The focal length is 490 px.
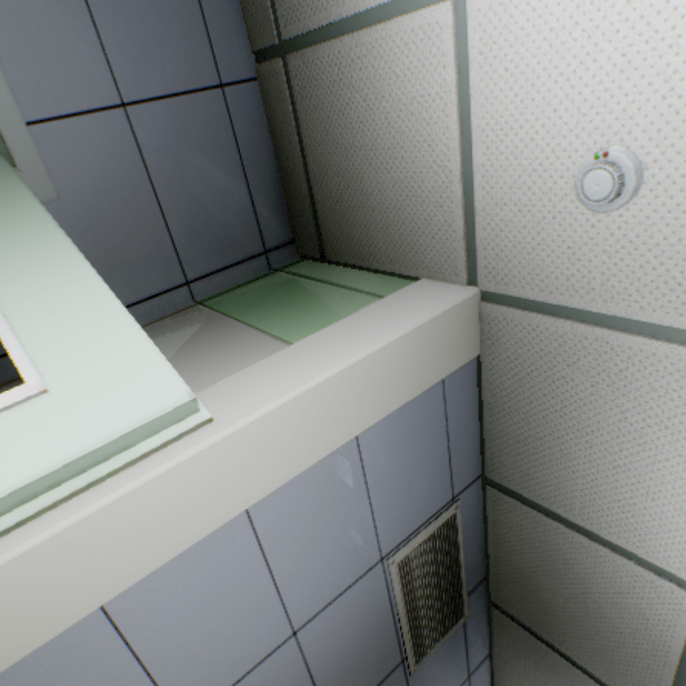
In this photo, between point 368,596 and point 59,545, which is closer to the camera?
point 59,545

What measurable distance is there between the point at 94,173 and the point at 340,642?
2.33m

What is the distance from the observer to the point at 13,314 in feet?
4.37

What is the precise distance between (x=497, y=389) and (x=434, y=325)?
0.49 m

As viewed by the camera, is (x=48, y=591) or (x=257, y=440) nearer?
(x=48, y=591)

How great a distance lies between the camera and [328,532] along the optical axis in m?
1.85

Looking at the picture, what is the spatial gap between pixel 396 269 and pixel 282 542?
131 cm

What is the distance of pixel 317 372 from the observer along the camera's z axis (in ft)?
5.35

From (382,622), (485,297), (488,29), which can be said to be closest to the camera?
(488,29)

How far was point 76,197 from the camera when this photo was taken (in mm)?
2175

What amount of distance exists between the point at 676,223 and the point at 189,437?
1.48m

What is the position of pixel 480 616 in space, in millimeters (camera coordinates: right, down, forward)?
(859, 1712, 2940)

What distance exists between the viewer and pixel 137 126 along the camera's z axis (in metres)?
2.27

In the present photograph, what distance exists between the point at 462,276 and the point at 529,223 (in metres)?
0.38

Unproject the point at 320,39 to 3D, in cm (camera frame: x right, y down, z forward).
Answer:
(-9, -124, 216)

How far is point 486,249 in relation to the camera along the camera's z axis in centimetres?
191

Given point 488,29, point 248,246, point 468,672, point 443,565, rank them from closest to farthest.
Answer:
point 488,29 → point 443,565 → point 248,246 → point 468,672

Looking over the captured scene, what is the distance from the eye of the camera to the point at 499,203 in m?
1.79

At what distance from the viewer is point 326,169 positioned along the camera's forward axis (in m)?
2.44

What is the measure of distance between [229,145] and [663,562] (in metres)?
2.65

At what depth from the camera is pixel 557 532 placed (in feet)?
7.25

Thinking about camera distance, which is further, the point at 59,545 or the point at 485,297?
the point at 485,297

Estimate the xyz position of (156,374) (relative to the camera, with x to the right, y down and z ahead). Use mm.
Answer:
(-475, 85, 1238)
